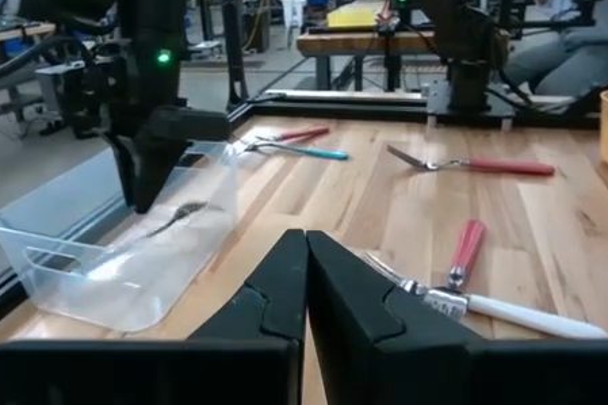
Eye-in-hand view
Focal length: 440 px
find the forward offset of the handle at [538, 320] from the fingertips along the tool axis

The handle at [538, 320]: 6.0 in.

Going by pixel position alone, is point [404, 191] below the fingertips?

No.

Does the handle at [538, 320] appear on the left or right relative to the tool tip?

Right!

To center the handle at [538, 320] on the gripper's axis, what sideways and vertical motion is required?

Go 7.0 in right and 5.6 in down.

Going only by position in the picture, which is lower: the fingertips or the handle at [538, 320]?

The handle at [538, 320] is lower in the picture.

